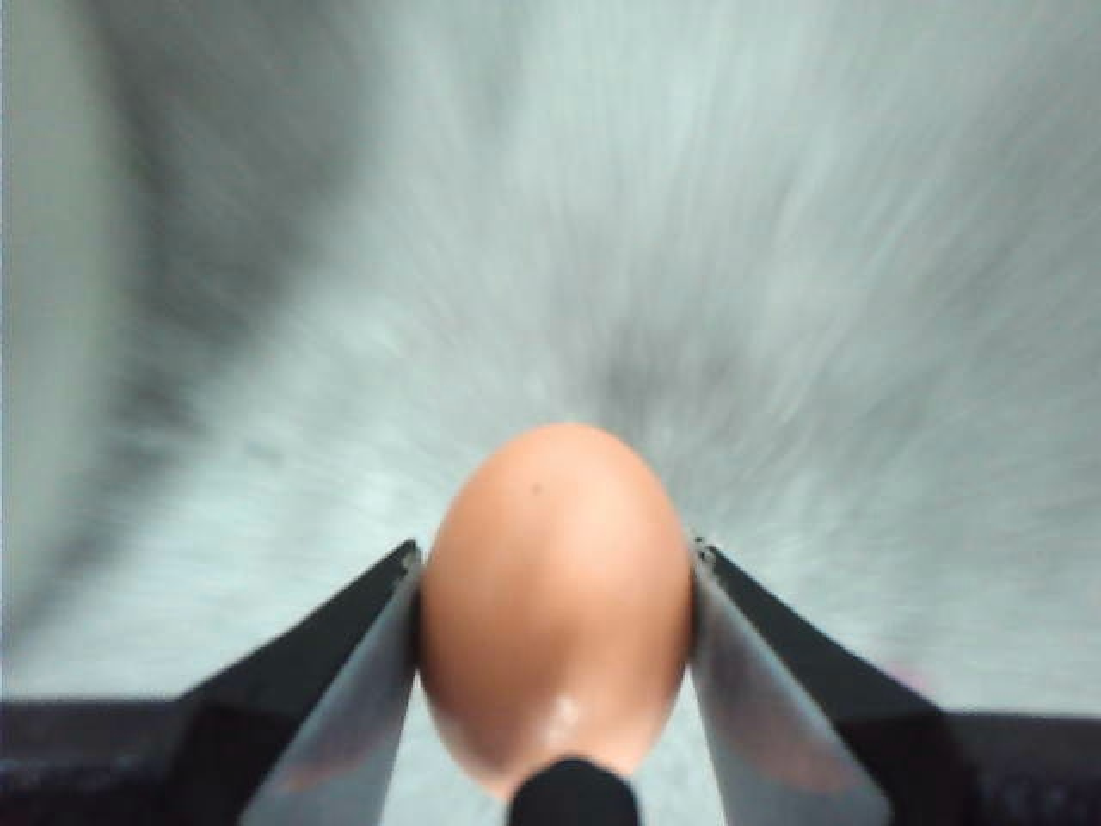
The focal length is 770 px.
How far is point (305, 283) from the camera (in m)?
0.190
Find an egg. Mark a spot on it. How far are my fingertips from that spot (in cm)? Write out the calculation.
Where the fingertips would meet: pixel (563, 560), depth ≈ 13.4 cm
Egg: pixel (556, 635), depth ≈ 10.2 cm
Ahead = object depth - fingertip depth = 10.2 - 13.4 = -3.2 cm
Right of the fingertips ≈ -0.1 cm
Down from the fingertips ≈ 0.4 cm
Straight-line distance = √(ahead² + right² + down²) = √((-3.2)² + (-0.1)² + 0.4²) = 3.2 cm
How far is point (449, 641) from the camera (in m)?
0.108
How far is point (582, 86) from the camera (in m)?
0.183
